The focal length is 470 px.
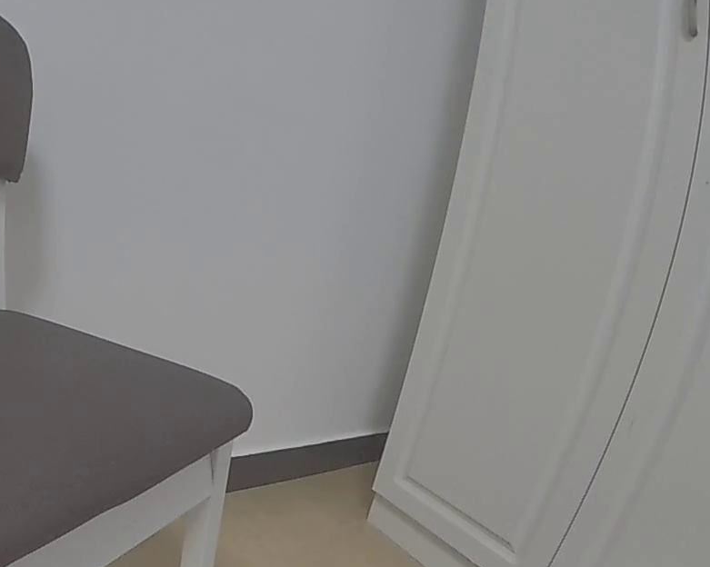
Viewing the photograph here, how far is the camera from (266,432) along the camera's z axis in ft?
3.174

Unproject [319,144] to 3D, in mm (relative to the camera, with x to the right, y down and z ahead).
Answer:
(-63, -271, 920)

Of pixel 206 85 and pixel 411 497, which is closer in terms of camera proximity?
pixel 206 85

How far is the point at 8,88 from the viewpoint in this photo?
0.440m

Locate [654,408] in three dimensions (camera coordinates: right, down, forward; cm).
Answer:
(43.1, 15.3, 61.0)

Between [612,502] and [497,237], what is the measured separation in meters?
0.460

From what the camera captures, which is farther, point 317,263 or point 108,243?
point 317,263

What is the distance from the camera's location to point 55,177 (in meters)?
0.602

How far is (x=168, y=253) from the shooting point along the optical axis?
2.446ft

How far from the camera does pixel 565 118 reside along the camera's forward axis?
2.473 ft

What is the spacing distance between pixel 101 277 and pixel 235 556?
545 mm

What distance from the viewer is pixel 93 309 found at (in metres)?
0.667

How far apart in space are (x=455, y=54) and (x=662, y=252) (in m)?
0.737

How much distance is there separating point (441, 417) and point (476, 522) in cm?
20.4

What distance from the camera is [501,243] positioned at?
2.682 feet

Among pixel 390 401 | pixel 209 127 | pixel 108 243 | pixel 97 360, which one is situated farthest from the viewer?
pixel 390 401

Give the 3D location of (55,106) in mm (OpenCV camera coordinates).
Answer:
(-407, -274, 584)

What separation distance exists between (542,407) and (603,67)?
0.545m

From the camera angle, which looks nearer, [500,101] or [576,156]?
[576,156]

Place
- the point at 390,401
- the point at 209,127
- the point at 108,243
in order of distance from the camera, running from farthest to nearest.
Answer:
the point at 390,401 → the point at 209,127 → the point at 108,243

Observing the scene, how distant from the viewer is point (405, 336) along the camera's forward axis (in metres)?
1.228

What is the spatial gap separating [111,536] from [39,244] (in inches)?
20.80

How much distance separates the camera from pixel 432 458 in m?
0.857
